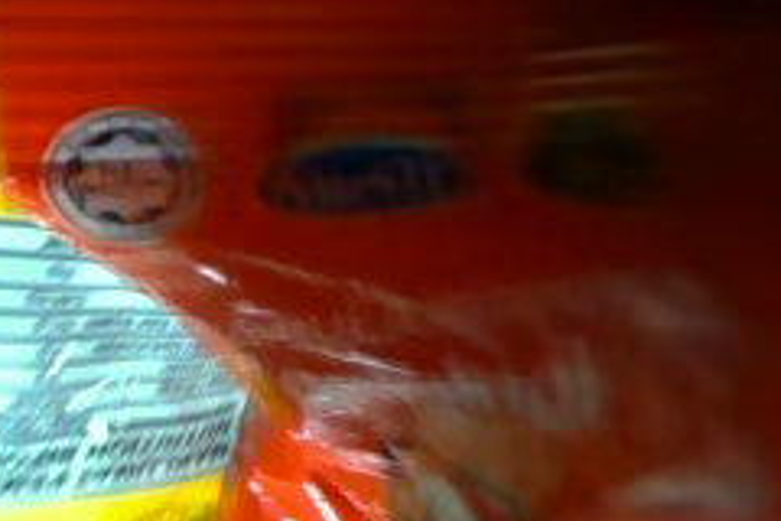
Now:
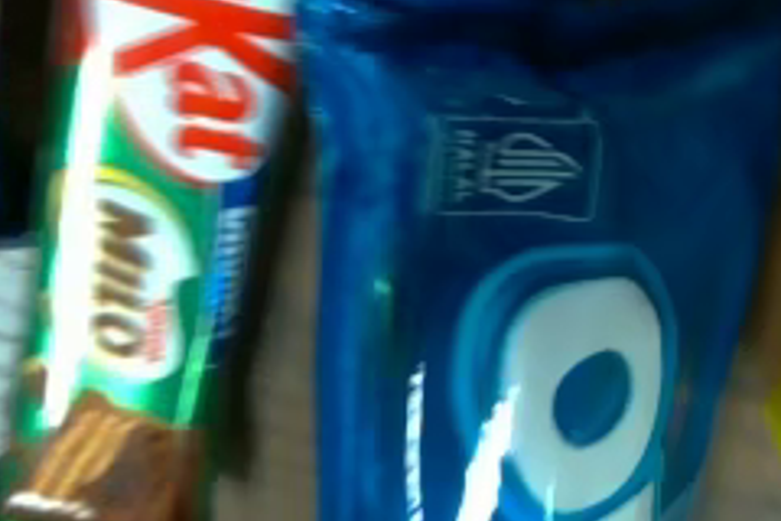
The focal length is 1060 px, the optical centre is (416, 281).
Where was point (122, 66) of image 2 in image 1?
out of view
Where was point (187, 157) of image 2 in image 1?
out of view
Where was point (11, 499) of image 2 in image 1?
out of view
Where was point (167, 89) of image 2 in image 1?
out of view
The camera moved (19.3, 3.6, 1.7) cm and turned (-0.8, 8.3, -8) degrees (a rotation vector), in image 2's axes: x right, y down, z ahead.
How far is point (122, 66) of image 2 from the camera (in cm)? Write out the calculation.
In image 1: out of view, so can't triangulate
Depth by eye ≈ 10.8 cm
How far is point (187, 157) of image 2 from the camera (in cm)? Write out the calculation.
In image 1: out of view, so can't triangulate
Depth by eye ≈ 11.3 cm
